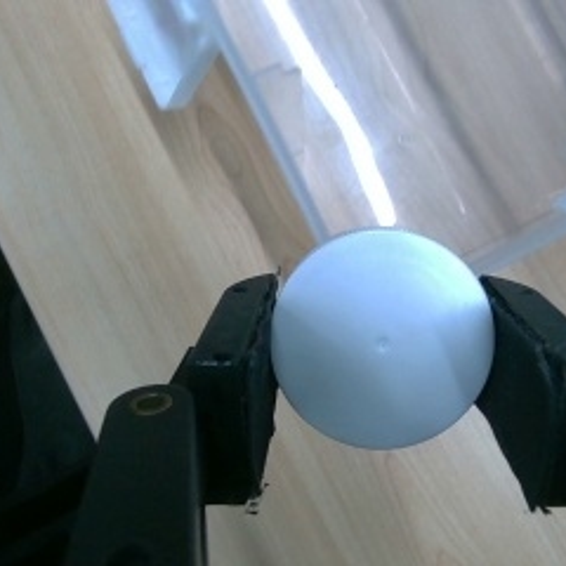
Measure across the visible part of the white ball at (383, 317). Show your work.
Physical size ≈ 3.7 cm
Endpoints: (383, 229), (383, 446)
Size in pixels = 446 − 229 = 217 px
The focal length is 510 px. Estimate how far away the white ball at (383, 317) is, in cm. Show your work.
Depth = focal length × physical size / size in pixels = 510 × 3.7 / 217 = 8.7 cm
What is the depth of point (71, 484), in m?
0.065
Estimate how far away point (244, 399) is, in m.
0.073
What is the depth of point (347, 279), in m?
0.088
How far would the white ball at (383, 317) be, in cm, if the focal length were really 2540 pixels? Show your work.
Depth = focal length × physical size / size in pixels = 2540 × 3.7 / 217 = 43.3 cm
